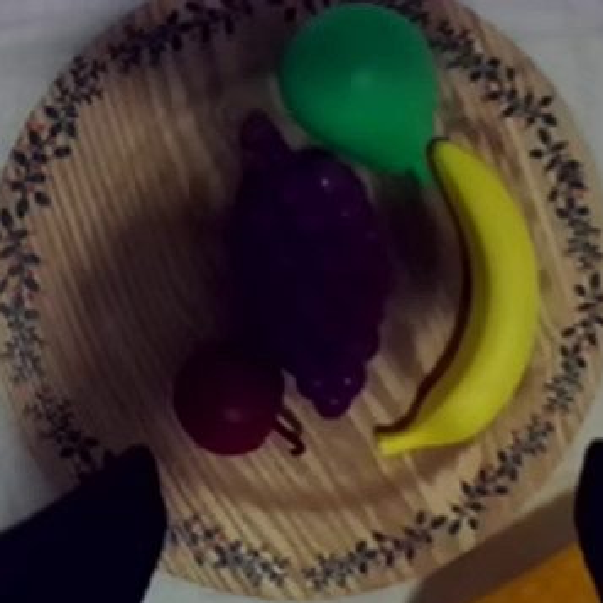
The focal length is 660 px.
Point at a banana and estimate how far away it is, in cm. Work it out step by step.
Location: (495, 304)
Edges: (444, 445), (496, 174)
Span in the image = √((496 − 444)² + (445 − 174)²) = 276 px
Actual span ≈ 12.7 cm
Distance = focal length × actual span / span in the image = 660 × 12.7 / 276 = 30.4 cm
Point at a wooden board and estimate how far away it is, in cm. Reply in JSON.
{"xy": [31, 254], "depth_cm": 25.2}
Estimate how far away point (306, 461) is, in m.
0.305
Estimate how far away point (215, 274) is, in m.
0.284
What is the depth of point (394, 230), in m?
0.305
